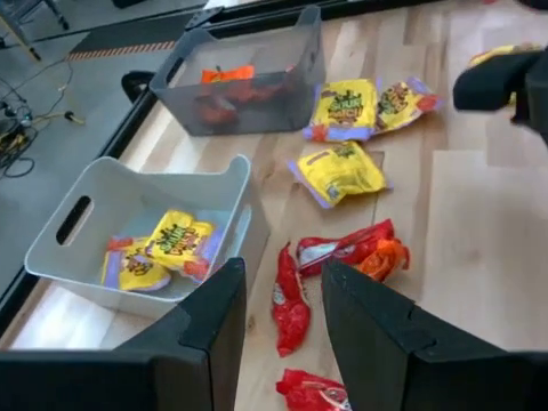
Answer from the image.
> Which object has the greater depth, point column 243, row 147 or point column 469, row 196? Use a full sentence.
Of the two, point column 243, row 147 and point column 469, row 196, the farther is point column 243, row 147.
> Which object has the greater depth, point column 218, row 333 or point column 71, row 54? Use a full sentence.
Of the two, point column 218, row 333 and point column 71, row 54, the farther is point column 71, row 54.
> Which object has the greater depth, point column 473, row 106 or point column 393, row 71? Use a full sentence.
Of the two, point column 473, row 106 and point column 393, row 71, the farther is point column 393, row 71.
